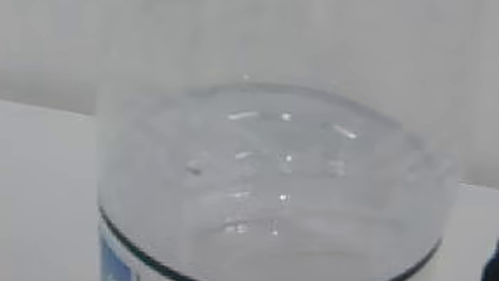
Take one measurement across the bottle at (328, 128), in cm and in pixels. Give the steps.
True size ≈ 17.1 cm
Edges: (101, 105), (462, 142)
Size in pixels = √((462 - 101)² + (142 - 105)²) = 363 px
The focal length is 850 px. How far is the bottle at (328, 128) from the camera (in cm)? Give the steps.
Distance from the camera = focal length · true size / size in pixels = 850 · 17.1 / 363 = 40.0 cm
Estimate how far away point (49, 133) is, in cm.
38.3
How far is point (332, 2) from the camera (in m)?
0.363
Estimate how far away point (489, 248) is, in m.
0.336
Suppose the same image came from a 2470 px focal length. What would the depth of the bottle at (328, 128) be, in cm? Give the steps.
Distance from the camera = focal length · true size / size in pixels = 2470 · 17.1 / 363 = 116.4 cm
